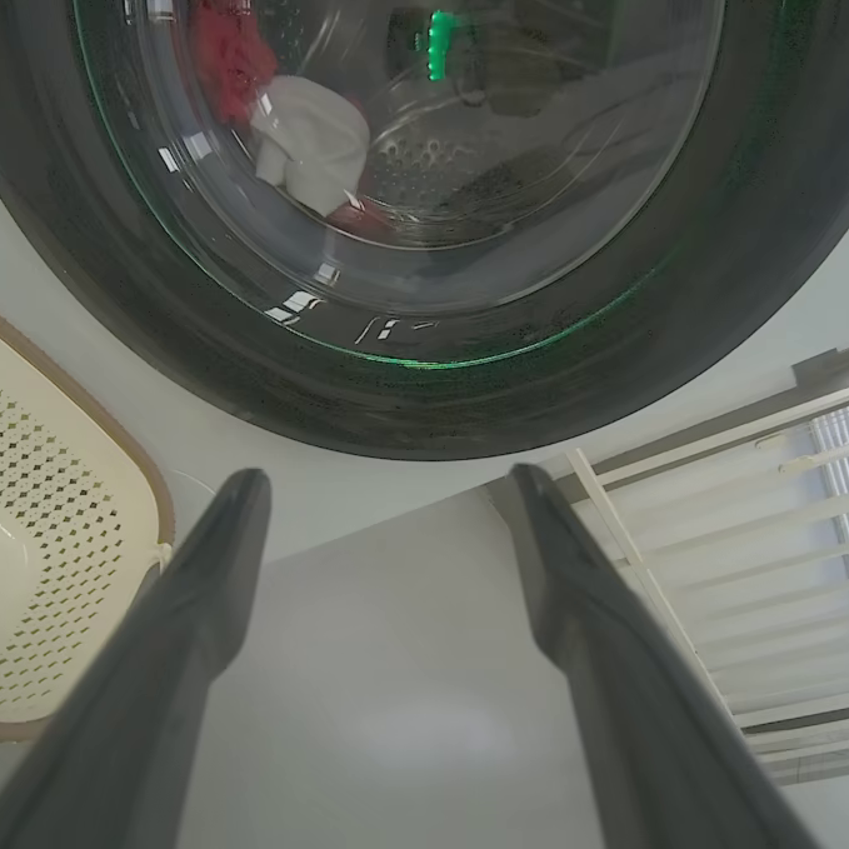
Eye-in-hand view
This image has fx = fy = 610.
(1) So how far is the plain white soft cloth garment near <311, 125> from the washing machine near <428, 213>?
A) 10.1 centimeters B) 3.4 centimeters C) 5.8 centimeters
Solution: A
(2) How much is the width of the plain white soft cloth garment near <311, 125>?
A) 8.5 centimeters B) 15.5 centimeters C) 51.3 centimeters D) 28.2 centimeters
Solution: A
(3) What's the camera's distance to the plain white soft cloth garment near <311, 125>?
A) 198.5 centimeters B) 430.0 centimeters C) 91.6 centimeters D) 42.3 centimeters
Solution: D
